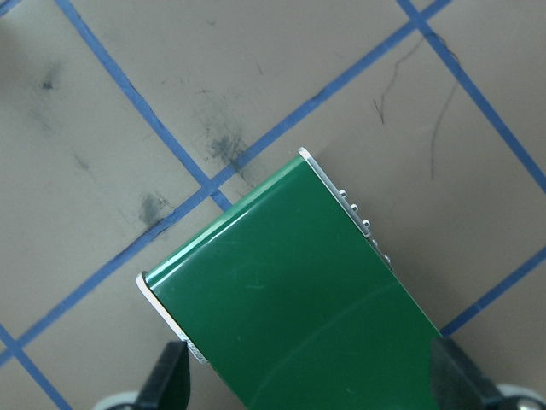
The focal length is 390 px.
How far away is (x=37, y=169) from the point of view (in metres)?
0.361

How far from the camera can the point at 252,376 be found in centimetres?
29.6

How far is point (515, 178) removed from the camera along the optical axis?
36.2 centimetres

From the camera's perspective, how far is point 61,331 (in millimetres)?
368

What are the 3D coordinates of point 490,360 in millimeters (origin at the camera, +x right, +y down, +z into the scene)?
(199, 148, 368)

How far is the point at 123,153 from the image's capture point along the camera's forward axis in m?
0.360

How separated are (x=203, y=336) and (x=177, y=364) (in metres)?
0.175

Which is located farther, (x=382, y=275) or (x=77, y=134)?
(x=77, y=134)

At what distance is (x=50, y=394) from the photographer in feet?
1.214

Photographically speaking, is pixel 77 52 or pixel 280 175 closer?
pixel 280 175

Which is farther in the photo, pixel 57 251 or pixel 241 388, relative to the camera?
pixel 57 251

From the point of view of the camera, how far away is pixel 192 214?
1.191 feet

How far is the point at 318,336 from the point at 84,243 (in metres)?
0.229

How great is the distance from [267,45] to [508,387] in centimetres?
38.9

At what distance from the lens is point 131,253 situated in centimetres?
36.4

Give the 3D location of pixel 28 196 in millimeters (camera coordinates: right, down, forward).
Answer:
(-230, -5, 362)

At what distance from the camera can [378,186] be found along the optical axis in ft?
1.188

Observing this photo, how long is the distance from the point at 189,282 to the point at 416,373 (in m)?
0.183

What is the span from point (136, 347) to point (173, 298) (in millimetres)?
112

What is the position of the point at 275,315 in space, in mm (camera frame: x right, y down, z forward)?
(-1, 84, 295)
